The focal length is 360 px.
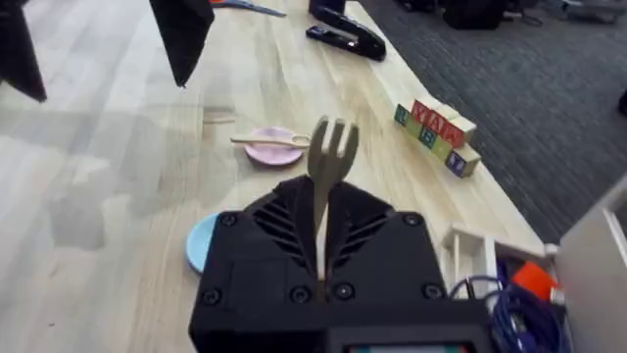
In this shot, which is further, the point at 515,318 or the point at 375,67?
the point at 375,67

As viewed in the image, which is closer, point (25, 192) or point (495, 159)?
point (25, 192)

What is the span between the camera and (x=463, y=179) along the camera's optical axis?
50.3 cm

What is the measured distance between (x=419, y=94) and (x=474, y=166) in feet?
0.706

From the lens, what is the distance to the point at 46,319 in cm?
29.7

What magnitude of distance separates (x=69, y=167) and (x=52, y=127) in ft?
0.298

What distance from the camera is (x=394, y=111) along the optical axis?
61.3cm

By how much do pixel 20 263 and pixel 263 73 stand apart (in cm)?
45.7

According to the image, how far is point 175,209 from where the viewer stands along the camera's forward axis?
400mm

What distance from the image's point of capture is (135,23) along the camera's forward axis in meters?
0.751

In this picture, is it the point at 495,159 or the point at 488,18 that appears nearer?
the point at 495,159

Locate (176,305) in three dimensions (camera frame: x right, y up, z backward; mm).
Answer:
(-126, -120, -320)

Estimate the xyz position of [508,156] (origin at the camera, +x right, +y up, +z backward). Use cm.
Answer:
(105.3, 8.3, -197.6)

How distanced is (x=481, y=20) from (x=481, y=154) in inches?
82.46

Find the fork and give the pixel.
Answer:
(331, 157)

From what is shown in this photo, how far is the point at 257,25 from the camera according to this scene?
0.823 metres

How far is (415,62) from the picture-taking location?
9.044ft

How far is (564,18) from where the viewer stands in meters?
4.092
